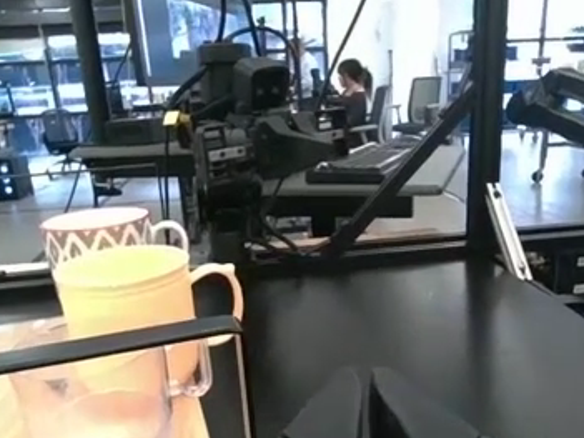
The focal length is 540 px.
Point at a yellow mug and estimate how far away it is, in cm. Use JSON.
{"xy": [123, 287], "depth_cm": 33.5}
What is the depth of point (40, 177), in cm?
478.7
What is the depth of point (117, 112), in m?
1.17
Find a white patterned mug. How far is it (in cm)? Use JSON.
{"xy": [87, 230], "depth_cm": 41.1}
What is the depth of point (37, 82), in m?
4.54
